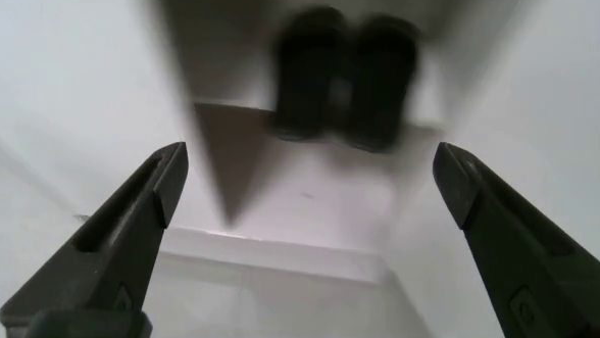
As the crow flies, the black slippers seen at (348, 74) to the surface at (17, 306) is 29.6 cm.
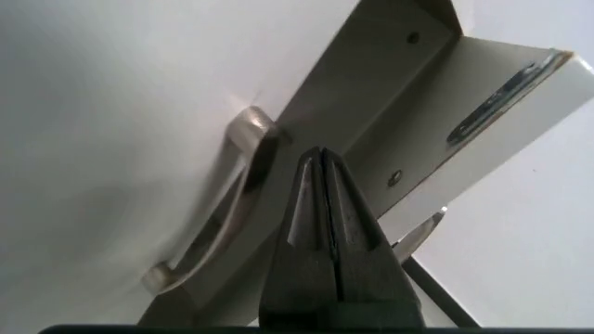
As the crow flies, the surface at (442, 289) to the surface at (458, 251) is 20.9 cm.
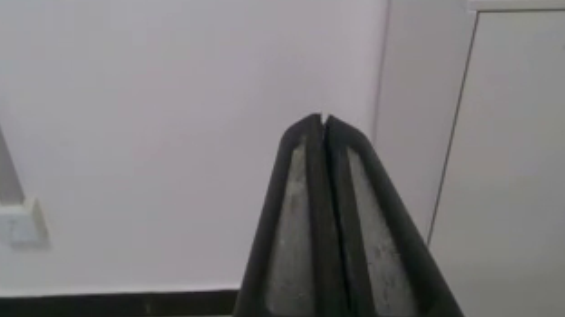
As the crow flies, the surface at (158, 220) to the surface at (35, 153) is 20.0 cm.
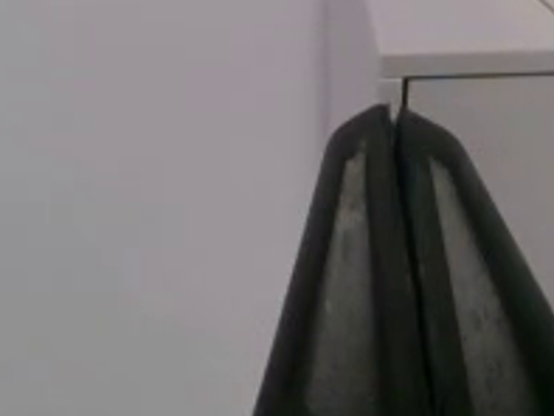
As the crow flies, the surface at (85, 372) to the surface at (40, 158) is 21.0 cm.
